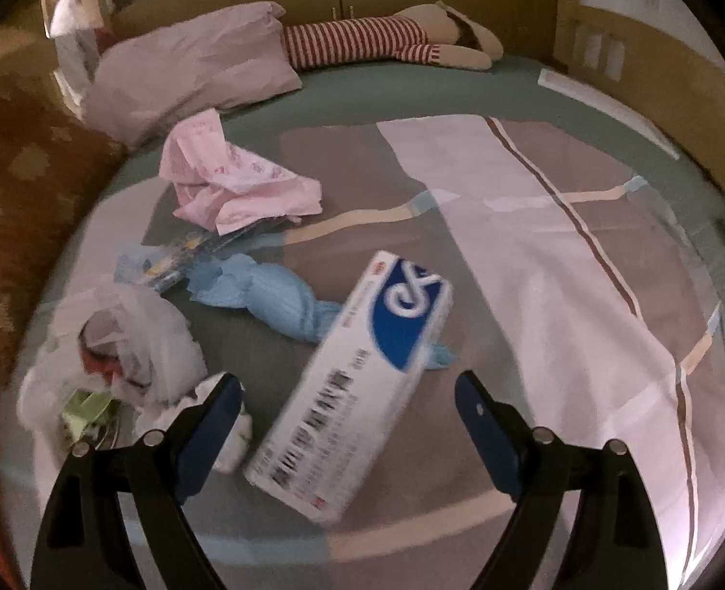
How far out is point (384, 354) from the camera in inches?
5.15

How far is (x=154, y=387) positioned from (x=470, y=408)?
14.7 centimetres

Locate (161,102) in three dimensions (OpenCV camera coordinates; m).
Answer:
(-0.380, -0.371, 0.381)

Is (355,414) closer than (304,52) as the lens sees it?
Yes

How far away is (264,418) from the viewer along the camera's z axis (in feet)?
0.47

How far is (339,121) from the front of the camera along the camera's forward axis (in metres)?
0.35

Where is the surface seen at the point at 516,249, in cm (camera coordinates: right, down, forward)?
(11.6, -3.4, 20.1)

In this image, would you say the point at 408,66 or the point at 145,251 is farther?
the point at 408,66

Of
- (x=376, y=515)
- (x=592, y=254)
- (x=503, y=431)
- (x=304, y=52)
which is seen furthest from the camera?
(x=304, y=52)

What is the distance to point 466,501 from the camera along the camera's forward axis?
113mm

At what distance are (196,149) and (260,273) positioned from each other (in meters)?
0.11

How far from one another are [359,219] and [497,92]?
0.50 m

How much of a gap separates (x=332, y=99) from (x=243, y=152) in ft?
1.01

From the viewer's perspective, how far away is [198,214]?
18.9 centimetres

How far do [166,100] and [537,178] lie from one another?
0.62 metres

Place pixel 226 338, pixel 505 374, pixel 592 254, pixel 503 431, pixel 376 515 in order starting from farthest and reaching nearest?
pixel 592 254, pixel 226 338, pixel 505 374, pixel 376 515, pixel 503 431

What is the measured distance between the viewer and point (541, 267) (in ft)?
0.62

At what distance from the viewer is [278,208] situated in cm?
19.8

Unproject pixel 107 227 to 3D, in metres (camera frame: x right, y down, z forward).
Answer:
(-0.311, -0.083, 0.257)

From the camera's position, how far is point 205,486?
0.12m

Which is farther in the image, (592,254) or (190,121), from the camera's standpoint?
(592,254)

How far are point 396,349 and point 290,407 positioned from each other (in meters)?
0.05

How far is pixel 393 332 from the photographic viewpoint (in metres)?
0.14
